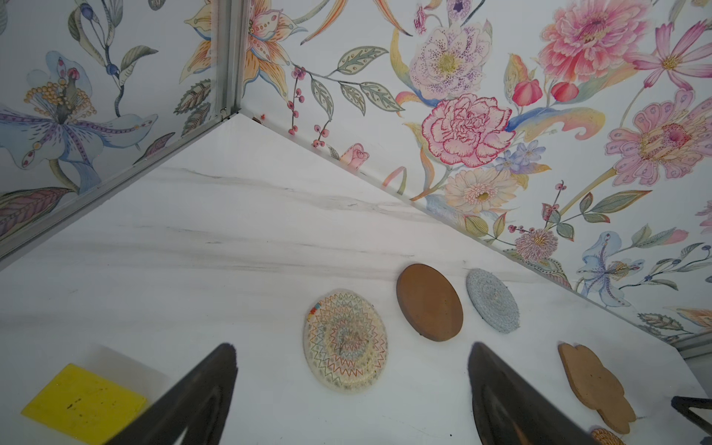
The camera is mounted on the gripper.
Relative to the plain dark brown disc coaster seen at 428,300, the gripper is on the left.
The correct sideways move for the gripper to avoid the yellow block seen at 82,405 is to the right.
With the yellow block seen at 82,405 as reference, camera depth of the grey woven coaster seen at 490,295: farther.
